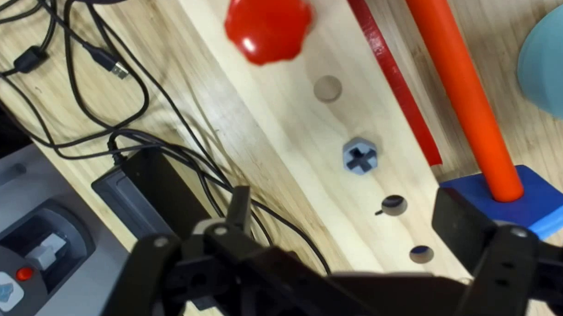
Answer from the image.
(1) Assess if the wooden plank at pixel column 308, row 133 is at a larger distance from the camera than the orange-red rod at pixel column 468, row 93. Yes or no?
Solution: no
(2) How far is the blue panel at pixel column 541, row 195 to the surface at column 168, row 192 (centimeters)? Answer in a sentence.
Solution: The estimated distance from the surface at column 168, row 192 to the blue panel at pixel column 541, row 195 is 29.8 centimeters.
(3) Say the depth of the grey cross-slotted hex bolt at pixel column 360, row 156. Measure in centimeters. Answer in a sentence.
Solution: The distance between the lens and the grey cross-slotted hex bolt at pixel column 360, row 156 is 17.7 centimeters.
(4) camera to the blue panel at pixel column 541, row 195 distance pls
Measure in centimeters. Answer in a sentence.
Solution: In camera coordinates, the blue panel at pixel column 541, row 195 has a depth of 22.9 centimeters.
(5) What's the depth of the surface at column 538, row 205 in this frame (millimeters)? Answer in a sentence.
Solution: The depth of the surface at column 538, row 205 is 224 millimeters.
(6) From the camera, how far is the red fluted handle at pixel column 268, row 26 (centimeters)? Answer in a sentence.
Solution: The estimated depth of the red fluted handle at pixel column 268, row 26 from the camera is 8.8 centimeters.
